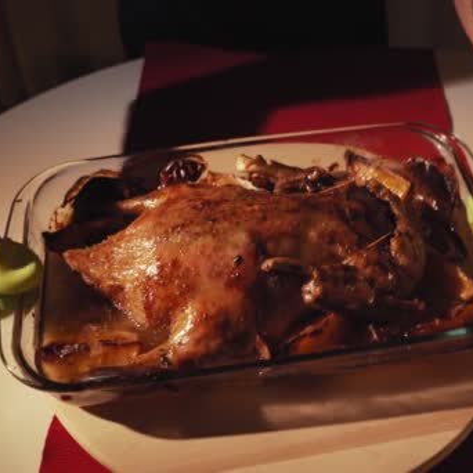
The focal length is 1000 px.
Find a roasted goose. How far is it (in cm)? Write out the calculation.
Location: (259, 260)
Edges: (56, 256), (462, 244)
Size in pixels = sqrt((462 - 56)^2 + (256 - 244)^2) = 406 px
Real size ≈ 30.4 cm
Depth = focal length * real size / size in pixels = 1000 * 30.4 / 406 = 74.9 cm
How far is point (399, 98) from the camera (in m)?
1.076
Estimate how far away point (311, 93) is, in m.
1.103
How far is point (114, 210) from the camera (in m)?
0.827
